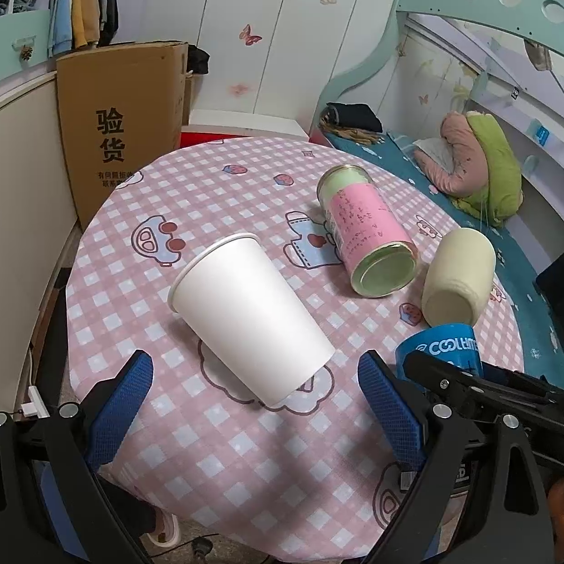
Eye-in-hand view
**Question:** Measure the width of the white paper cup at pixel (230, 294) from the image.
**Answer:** Around 5.6 centimeters, I'd say.

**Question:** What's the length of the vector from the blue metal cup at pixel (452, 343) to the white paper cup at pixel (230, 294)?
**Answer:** It comes to 14.4 centimeters.

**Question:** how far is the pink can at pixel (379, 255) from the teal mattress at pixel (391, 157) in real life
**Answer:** Around 147.2 centimeters.

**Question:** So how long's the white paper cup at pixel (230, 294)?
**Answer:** That's around 8.5 centimeters.

